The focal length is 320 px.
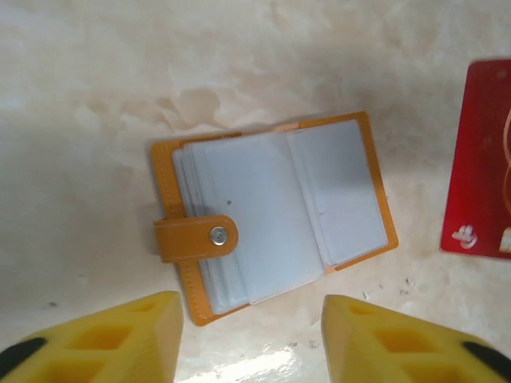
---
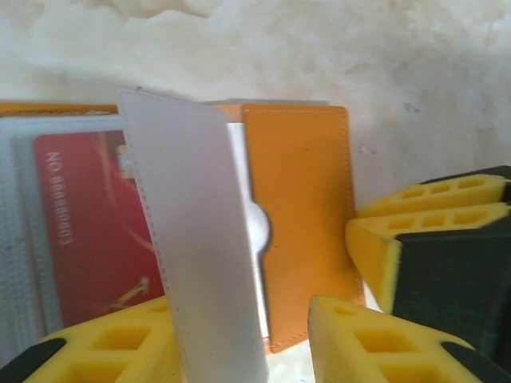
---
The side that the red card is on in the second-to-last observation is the right.
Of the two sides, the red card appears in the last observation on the left.
